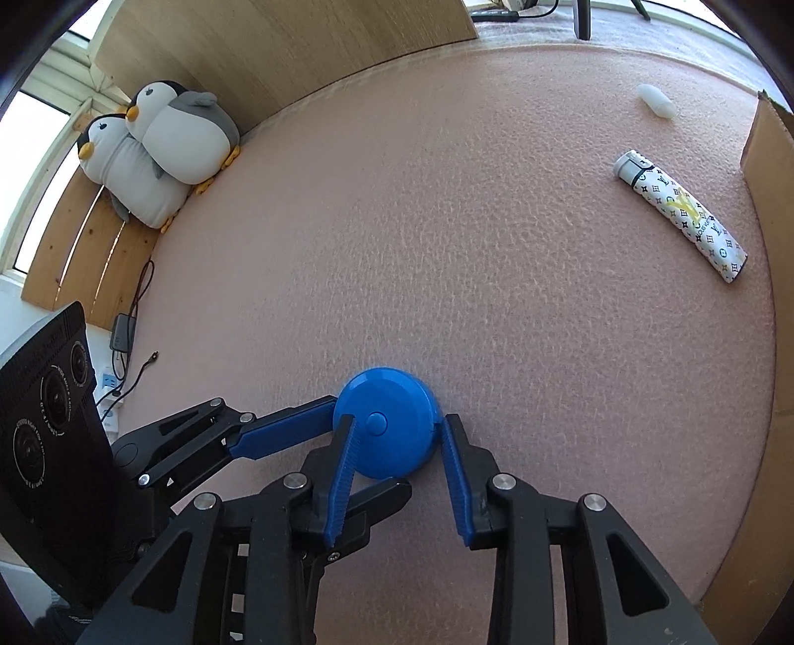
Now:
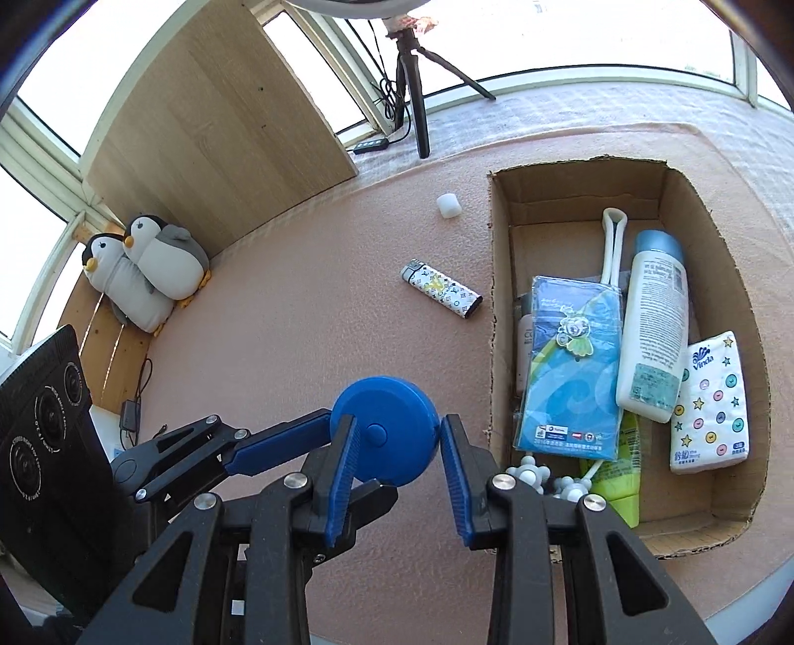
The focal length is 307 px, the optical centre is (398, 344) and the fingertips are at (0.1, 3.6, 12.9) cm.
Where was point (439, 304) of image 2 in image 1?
[687, 242]
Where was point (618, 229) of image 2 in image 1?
out of view
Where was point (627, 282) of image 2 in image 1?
out of view
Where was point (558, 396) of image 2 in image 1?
out of view
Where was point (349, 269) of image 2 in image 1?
[497, 136]
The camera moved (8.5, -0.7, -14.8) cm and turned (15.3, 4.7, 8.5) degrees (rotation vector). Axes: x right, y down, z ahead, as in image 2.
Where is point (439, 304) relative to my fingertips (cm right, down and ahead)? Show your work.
Same point in image 1: (687, 242)
Lens distortion: too large to triangulate
Depth by eye ≈ 26.0 cm
Right of the camera = (x - centre x) * depth / focal length = (439 - 398) * 26.0 / 307 = 3.5 cm
Down from the camera = (y - centre y) * depth / focal length = (304 - 344) * 26.0 / 307 = -3.4 cm
From the fingertips = (right, down, depth) - fingertips = (3.5, -3.4, 26.0) - (0.1, 3.6, 12.9) = (3.4, -7.0, 13.1) cm
Between the fingers? no
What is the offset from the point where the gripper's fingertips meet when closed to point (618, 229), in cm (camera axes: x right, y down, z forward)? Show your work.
Same point in image 1: out of view, so can't triangulate
Depth by eye ≈ 18.3 cm
Right of the camera ≈ 17.4 cm
Down from the camera ≈ -9.1 cm
From the fingertips = (right, down, depth) - fingertips = (17.4, -9.1, 18.3) - (0.1, 3.6, 12.9) = (17.3, -12.7, 5.4) cm
Between the fingers? no
